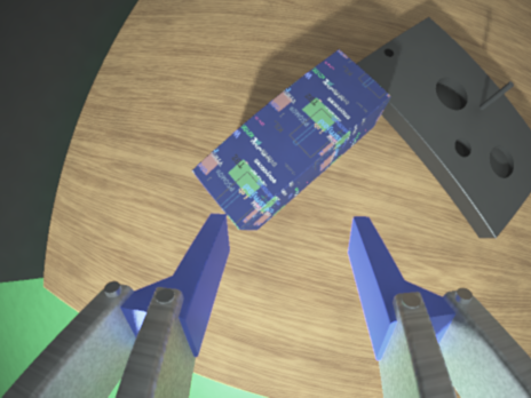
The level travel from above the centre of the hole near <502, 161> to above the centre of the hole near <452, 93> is 8.5 centimetres.
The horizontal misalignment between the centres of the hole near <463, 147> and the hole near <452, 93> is 5.7 centimetres.
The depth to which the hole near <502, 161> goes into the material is 0.9 centimetres.
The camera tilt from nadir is 11 deg.
